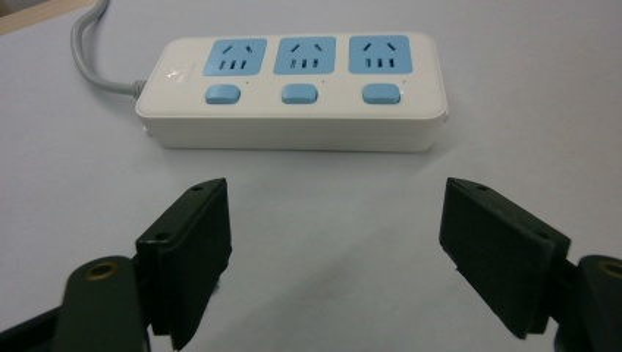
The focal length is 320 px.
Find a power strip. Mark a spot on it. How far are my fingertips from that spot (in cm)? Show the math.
Where the fingertips would meet: pixel (338, 197), depth ≈ 11.4 cm
Power strip: pixel (335, 91), depth ≈ 16.7 cm
Forward = object depth - fingertip depth = 16.7 - 11.4 = 5.3 cm
Right of the fingertips ≈ 0.3 cm
Down from the fingertips ≈ -5.2 cm
Distance = √(forward² + right² + down²) = √(5.3² + 0.3² + (-5.2)²) = 7.4 cm
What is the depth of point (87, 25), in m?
0.272
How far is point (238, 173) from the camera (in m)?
0.182
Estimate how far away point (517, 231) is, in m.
0.071
